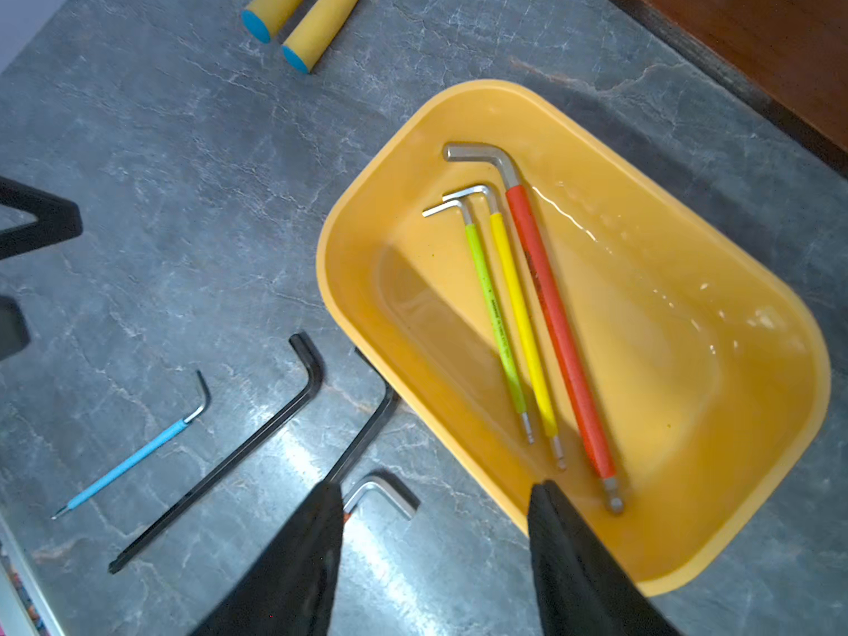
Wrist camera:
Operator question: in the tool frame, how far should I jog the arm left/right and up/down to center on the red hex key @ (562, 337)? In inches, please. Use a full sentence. The in-plane displacement from the gripper axis to the red hex key @ (562, 337) amounts to 3.2 inches to the right and 1.6 inches down.
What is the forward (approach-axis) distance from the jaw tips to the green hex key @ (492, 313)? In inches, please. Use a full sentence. The along-axis distance from the fingertips to the green hex key @ (492, 313) works out to 6.2 inches.
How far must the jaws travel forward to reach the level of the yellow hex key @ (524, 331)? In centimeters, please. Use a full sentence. The approach-axis offset between the TCP and the yellow hex key @ (524, 331) is 14.6 centimeters.
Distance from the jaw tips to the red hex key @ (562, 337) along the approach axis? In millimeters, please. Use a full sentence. Along where the gripper points, the separation between its tips and the red hex key @ (562, 337) is 137 millimeters.
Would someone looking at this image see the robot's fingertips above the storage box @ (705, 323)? No.
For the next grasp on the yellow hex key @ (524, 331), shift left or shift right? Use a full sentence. Relative to my fingers, the yellow hex key @ (524, 331) is on my right.
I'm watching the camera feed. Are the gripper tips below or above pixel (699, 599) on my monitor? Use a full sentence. The gripper tips appear above pixel (699, 599) in the picture.
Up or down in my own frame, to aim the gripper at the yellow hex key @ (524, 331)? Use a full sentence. In the gripper's frame, the vertical direction toward the yellow hex key @ (524, 331) is down.
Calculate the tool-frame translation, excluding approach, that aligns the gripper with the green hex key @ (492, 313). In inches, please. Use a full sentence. To center the green hex key @ (492, 313) on the tool axis, the gripper moves 1.6 inches to the right and 1.4 inches down.
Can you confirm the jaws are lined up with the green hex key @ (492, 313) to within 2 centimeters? No.
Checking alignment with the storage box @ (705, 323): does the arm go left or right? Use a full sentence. In the photo, the storage box @ (705, 323) is found to the right of the gripper.
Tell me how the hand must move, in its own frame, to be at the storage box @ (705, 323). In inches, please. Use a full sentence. Measured from the fingertips in the gripper's own frame, the storage box @ (705, 323) lies 6.5 inches to the right, 1.1 inches down and 5.3 inches forward.
